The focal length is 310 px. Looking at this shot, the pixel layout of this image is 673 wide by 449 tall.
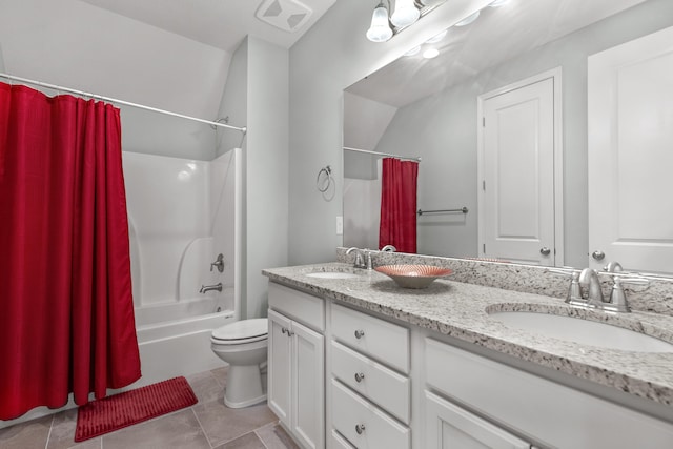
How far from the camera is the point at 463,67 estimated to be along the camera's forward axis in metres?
1.40

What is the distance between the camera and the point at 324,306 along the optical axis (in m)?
1.30

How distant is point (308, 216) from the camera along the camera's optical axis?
245 centimetres

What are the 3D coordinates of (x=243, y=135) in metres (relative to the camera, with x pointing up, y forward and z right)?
(0.74, 2.54, -0.77)

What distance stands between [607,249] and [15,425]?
296cm

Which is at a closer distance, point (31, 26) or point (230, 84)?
point (31, 26)

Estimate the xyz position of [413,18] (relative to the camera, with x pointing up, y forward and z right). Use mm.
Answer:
(1056, 1563, 396)

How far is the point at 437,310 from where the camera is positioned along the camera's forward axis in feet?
3.02

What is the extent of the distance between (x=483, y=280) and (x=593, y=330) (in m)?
0.46

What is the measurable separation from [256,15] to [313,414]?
2.62 m

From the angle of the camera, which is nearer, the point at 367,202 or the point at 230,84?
the point at 367,202

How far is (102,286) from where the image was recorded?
184 centimetres

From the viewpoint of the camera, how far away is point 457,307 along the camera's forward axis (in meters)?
0.95

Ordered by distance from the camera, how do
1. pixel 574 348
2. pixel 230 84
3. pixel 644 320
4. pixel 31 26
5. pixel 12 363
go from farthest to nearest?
1. pixel 230 84
2. pixel 31 26
3. pixel 12 363
4. pixel 644 320
5. pixel 574 348

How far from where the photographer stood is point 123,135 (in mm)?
2803

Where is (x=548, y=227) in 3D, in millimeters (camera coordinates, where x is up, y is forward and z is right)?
(-12, 1126, 782)

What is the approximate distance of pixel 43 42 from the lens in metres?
2.18

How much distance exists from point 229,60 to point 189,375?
271cm

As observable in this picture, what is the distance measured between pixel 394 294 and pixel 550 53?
41.4 inches

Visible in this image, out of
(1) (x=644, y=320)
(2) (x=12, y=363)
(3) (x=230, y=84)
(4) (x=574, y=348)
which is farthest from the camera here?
(3) (x=230, y=84)

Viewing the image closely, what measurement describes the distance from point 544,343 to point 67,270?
2262 mm

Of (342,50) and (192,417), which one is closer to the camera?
(192,417)

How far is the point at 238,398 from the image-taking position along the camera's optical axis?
1.91m
